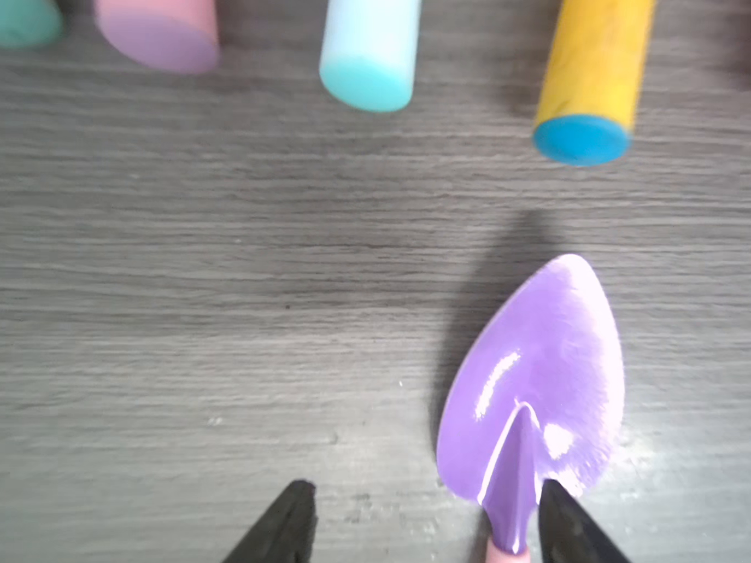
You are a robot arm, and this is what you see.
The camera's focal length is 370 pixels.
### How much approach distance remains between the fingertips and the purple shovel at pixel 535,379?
about 4.3 cm

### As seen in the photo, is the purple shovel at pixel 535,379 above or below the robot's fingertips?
above

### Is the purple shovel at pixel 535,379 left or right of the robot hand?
right

